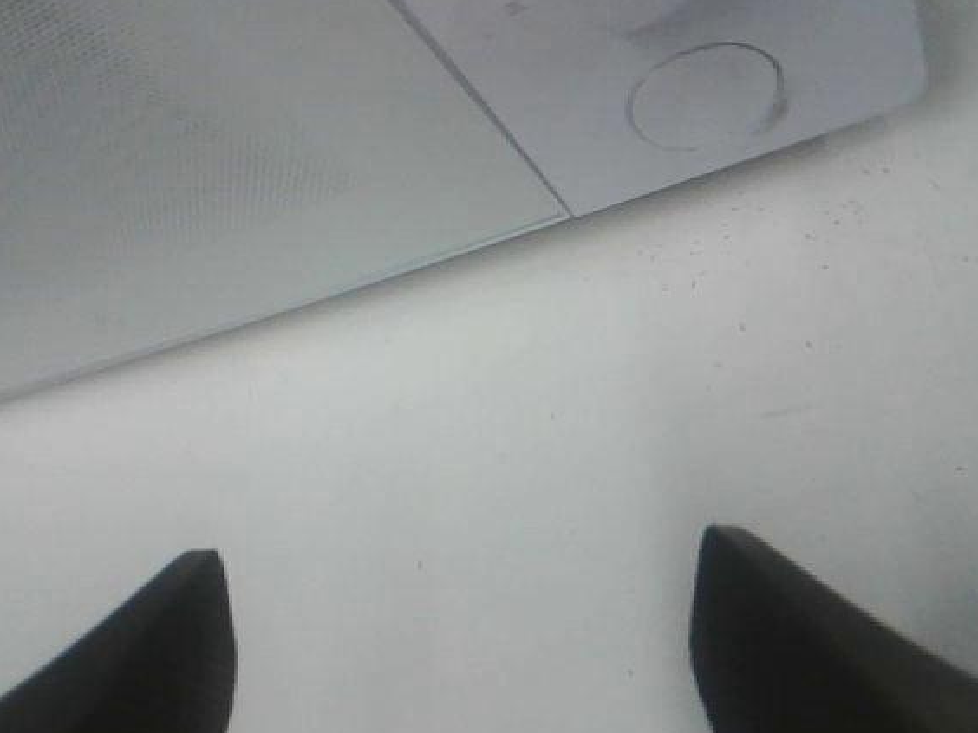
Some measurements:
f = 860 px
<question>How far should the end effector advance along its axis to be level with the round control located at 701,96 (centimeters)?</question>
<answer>approx. 10.8 cm</answer>
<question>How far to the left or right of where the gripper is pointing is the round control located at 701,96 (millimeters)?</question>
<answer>62 mm right</answer>
